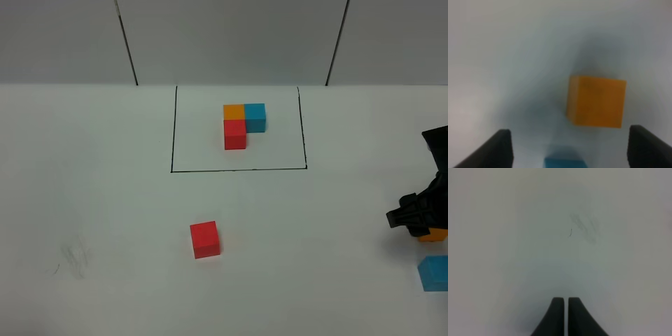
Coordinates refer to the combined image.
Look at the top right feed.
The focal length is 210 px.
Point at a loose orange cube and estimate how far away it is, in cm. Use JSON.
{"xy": [596, 101], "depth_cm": 15.8}
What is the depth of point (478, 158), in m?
0.086
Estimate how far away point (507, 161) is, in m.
0.110
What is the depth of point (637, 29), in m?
0.211
